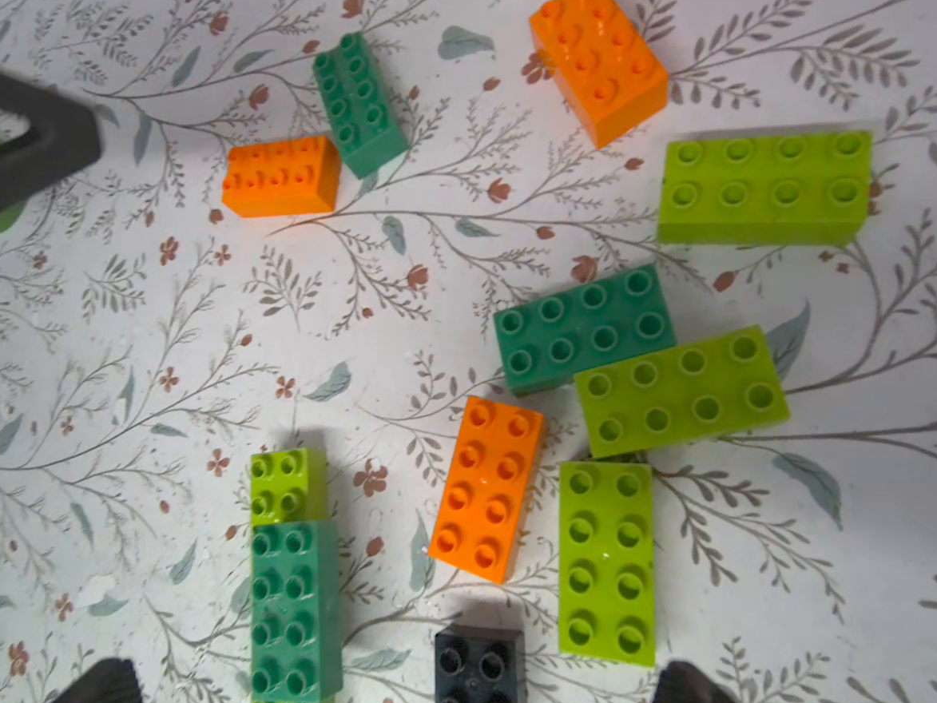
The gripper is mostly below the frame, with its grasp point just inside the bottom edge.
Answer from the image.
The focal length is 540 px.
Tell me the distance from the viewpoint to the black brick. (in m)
0.201 metres
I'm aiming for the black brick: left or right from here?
right
